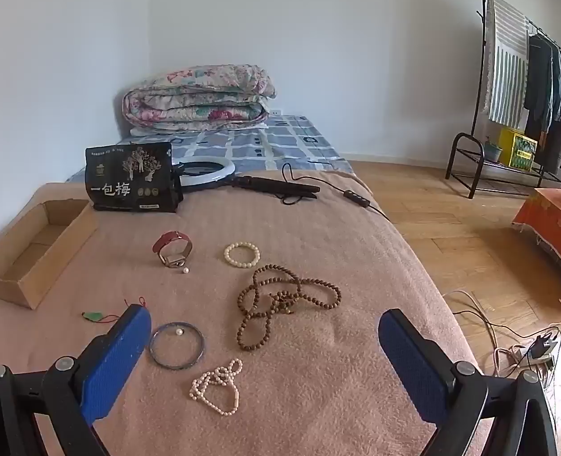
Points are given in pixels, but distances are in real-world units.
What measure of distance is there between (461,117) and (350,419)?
2331 mm

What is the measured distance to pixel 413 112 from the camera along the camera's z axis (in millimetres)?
1735

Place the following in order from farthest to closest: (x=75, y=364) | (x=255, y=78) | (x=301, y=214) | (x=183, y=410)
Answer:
(x=255, y=78) → (x=301, y=214) → (x=183, y=410) → (x=75, y=364)

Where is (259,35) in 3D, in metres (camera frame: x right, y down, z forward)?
(-0.110, -1.191, 1.404)

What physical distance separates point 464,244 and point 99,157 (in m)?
1.421

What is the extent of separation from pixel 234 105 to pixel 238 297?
1090 mm

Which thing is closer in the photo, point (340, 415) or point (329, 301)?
point (340, 415)

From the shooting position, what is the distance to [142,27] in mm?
1190

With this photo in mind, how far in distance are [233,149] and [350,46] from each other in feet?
3.942

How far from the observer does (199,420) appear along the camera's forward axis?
22.0 cm

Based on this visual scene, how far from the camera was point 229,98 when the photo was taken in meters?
1.169

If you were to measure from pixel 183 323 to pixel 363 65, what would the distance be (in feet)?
6.071

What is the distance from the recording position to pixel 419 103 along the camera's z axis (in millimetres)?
1694

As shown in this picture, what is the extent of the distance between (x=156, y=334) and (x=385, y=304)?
31.8 cm

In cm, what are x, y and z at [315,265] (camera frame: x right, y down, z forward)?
(5.6, 6.0, 43.8)

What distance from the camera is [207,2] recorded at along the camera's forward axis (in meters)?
1.234

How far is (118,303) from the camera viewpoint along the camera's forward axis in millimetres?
337

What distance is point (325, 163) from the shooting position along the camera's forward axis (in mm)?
890

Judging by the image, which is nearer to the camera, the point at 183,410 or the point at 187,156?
the point at 183,410

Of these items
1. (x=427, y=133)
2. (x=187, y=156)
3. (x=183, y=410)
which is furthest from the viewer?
(x=427, y=133)

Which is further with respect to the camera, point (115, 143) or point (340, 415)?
point (115, 143)

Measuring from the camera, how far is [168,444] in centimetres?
19.2

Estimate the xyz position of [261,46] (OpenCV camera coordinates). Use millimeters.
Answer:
(-99, -1128, 1444)
